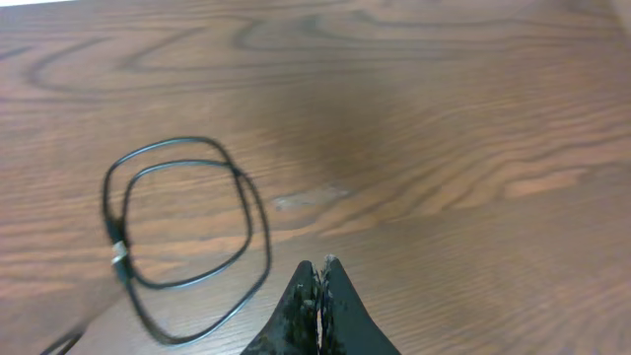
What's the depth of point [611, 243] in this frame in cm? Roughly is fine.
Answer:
37
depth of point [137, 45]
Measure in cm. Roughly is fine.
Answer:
39
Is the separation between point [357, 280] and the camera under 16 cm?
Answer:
nope
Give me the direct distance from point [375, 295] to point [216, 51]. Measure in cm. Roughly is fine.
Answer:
34
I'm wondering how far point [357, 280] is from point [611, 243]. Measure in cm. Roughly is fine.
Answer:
30
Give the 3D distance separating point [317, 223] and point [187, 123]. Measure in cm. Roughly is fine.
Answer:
19
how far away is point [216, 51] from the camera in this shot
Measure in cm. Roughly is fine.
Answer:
40
